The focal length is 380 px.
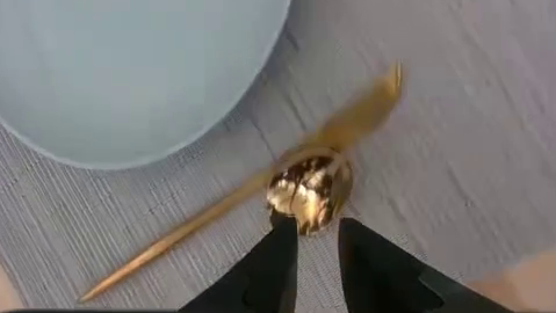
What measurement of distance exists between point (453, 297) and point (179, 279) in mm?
173

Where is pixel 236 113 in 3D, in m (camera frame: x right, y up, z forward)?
(-0.021, 0.021, 0.187)

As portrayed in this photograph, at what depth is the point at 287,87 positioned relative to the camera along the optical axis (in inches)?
7.05

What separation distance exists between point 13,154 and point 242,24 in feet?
0.560

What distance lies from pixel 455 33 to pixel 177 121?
0.129 m

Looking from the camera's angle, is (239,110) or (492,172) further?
(239,110)

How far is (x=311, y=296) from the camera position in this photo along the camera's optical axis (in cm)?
18.5

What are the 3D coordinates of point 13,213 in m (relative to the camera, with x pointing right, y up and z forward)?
(-0.169, -0.037, 0.237)

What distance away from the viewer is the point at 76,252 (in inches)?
8.87

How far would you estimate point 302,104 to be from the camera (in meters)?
0.178

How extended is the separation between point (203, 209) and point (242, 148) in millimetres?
39

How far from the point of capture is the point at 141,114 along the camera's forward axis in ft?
0.625

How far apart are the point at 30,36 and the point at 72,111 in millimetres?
52

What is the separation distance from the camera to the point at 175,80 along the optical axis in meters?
0.186

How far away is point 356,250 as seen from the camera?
0.276ft

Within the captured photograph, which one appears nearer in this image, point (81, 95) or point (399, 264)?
point (399, 264)

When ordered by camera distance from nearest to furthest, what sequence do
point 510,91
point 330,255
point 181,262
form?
point 510,91 → point 330,255 → point 181,262

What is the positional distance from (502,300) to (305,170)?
103mm

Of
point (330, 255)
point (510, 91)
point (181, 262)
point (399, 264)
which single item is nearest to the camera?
point (399, 264)

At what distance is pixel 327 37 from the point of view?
0.172 metres

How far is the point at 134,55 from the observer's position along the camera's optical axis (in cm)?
19.3

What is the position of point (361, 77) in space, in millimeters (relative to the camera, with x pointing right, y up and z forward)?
(37, 35, 169)

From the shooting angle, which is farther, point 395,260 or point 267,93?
point 267,93
